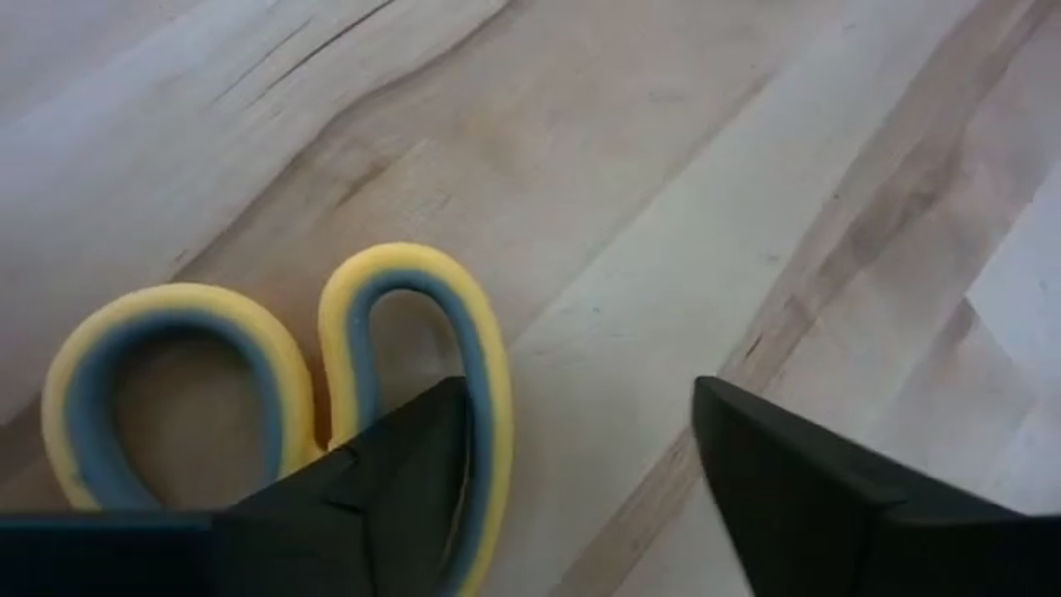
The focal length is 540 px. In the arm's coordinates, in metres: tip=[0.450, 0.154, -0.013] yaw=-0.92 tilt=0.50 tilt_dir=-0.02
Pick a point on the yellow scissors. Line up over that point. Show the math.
Yellow scissors: at (400, 266)
Going straight down, the gripper lands at: (584, 397)
Gap right in the image ≈ -0.038 m
Gap up in the image ≈ 0.025 m
Image right, in the arm's axes = (cos(yaw), sin(yaw)) = (cos(-0.92), sin(-0.92)) = (0.606, -0.796)
Image up, in the arm's axes = (-sin(yaw), cos(yaw)) = (0.796, 0.606)
Move = gap right × image right + gap up × image up = -0.038 × (0.606, -0.796) + 0.025 × (0.796, 0.606) = (-0.003, 0.045) m
Target = tip + move = (0.450, 0.154) + (-0.003, 0.045) = (0.447, 0.199) m
Length of the move = √((-0.003)² + 0.045²) = 0.045 m
Lined up already (within 0.02 m)? 0.045 ≥ 0.02, so no
